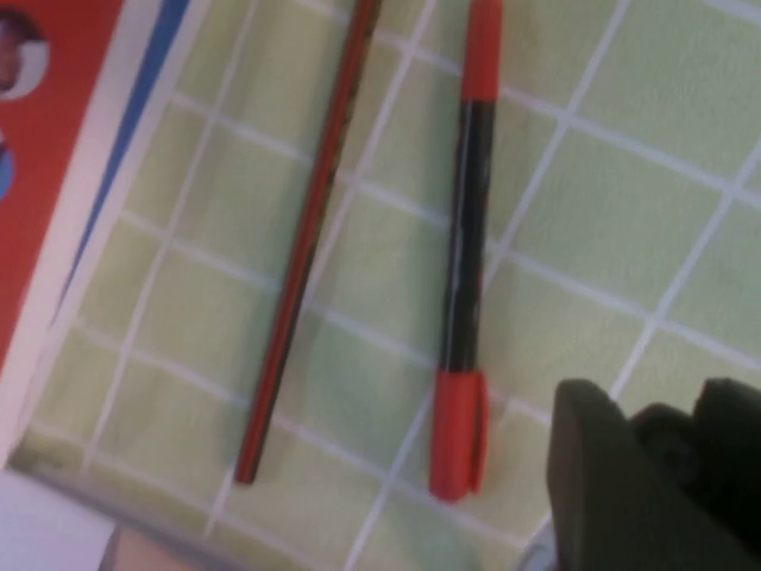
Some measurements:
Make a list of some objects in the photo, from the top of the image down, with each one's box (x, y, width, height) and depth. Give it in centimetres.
1. red and black pen: [429, 0, 74, 502], 21.0 cm
2. red and black pencil: [234, 0, 148, 484], 20.4 cm
3. red book: [0, 0, 161, 468], 19.6 cm

